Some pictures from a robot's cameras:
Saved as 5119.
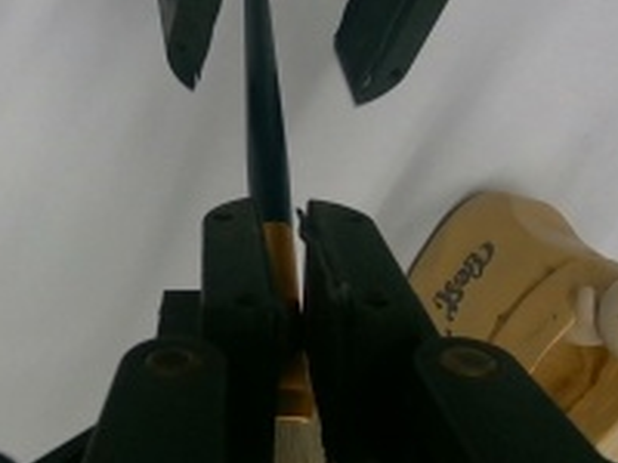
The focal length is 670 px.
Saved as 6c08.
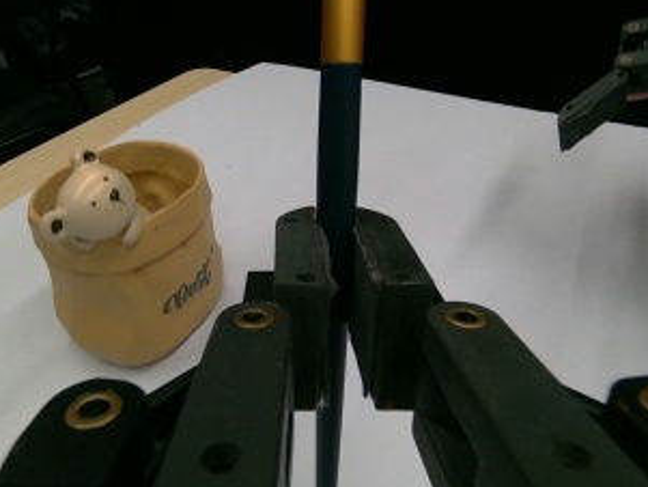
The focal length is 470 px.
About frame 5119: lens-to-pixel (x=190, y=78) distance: 5.2 inches.
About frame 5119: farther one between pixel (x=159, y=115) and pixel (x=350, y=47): Pixel (x=159, y=115).
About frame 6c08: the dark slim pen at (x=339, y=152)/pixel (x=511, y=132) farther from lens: Pixel (x=511, y=132).
